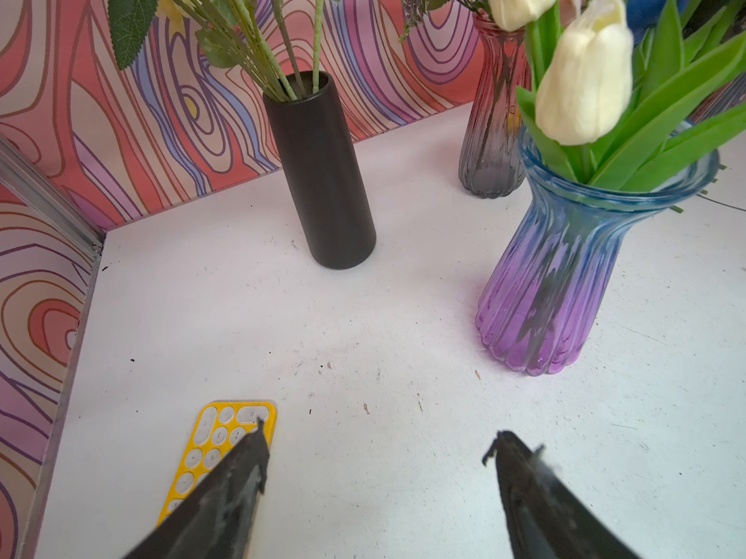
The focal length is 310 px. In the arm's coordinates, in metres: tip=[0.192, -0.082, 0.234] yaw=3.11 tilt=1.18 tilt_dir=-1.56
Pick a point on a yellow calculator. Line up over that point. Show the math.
Yellow calculator: pixel (227, 420)
Going straight down, the gripper lands at: (403, 522)
Offset right in the picture ≈ -0.180 m
Offset up in the picture ≈ 0.082 m
Picture right, in the arm's axes = (cos(yaw), sin(yaw)) = (cos(3.11), sin(3.11)) = (-1.000, 0.032)
Picture up, in the arm's axes = (-sin(yaw), cos(yaw)) = (-0.032, -1.000)
Move = offset right × picture right + offset up × picture up = -0.180 × (-1.000, 0.032) + 0.082 × (-0.032, -1.000) = (0.177, -0.088) m
Goal = tip + move = (0.192, -0.082) + (0.177, -0.088) = (0.369, -0.170) m
Length of the move = √(0.177² + (-0.088)²) = 0.198 m
Lined up before moving (within 0.02 m)? 0.198 ≥ 0.02, so no
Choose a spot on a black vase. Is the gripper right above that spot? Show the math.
Black vase: pixel (307, 123)
Going straight down, the gripper lands at: (403, 522)
Offset right in the picture ≈ -0.068 m
Offset up in the picture ≈ 0.271 m
Picture right, in the arm's axes = (cos(yaw), sin(yaw)) = (cos(3.11), sin(3.11)) = (-1.000, 0.032)
Picture up, in the arm's axes = (-sin(yaw), cos(yaw)) = (-0.032, -1.000)
Move = offset right × picture right + offset up × picture up = -0.068 × (-1.000, 0.032) + 0.271 × (-0.032, -1.000) = (0.059, -0.273) m
Goal = tip + move = (0.192, -0.082) + (0.059, -0.273) = (0.251, -0.355) m
Length of the move = √(0.059² + (-0.273)²) = 0.279 m
Lined up (within 0.02 m)? 0.279 ≥ 0.02, so no
